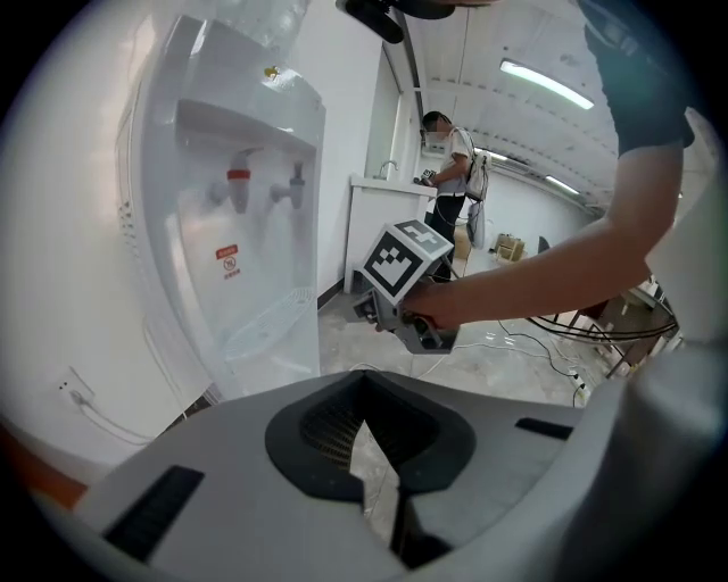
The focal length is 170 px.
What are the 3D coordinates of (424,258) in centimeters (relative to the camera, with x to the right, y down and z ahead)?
(6.2, -2.8, 15.5)

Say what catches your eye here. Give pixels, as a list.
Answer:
- water dispenser (243, 229)
- person (452, 171)

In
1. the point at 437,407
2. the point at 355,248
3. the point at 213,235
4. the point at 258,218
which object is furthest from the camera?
the point at 355,248

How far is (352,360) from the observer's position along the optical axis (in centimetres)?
76.7

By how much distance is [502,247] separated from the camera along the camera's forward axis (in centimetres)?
388.4

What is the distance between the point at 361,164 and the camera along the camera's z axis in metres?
1.024

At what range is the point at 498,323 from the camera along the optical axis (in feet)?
3.719

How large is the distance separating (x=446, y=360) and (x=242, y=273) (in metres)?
0.932

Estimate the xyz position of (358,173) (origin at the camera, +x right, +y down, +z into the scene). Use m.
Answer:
(-0.002, -0.778, 1.035)

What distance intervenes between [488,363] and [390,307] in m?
0.992

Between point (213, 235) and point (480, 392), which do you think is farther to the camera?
point (480, 392)

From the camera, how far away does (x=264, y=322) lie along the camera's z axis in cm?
27.0

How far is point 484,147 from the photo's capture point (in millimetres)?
2849

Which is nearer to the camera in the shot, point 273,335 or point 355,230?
point 273,335

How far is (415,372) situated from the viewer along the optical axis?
0.727m

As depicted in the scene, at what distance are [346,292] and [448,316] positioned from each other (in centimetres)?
113.4

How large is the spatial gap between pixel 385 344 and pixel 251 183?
2.848ft

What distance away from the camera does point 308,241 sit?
0.342m
